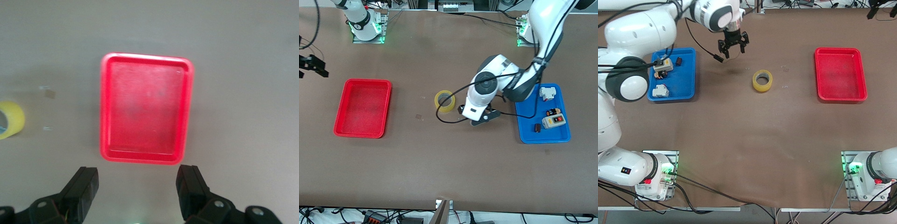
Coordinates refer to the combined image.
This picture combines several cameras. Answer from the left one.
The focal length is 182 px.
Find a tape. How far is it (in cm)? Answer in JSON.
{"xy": [10, 119], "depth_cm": 52.4}
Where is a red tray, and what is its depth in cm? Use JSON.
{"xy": [144, 107], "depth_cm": 56.7}
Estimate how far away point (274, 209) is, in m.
0.655
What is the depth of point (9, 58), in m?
0.534
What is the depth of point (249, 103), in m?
0.568
